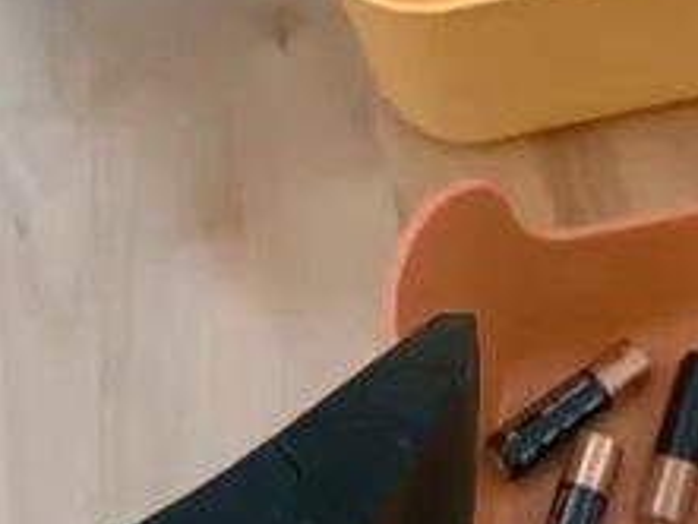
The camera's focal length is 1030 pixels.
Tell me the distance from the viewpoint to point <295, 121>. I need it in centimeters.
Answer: Approximately 35.8 cm.
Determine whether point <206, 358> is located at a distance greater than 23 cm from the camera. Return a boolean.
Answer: True
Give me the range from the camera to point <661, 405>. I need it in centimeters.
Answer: Approximately 27.8 cm.
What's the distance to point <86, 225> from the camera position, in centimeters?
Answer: Approximately 35.0 cm.
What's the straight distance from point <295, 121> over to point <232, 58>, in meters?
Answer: Approximately 0.040 m.
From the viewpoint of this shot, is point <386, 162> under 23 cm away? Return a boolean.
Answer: False
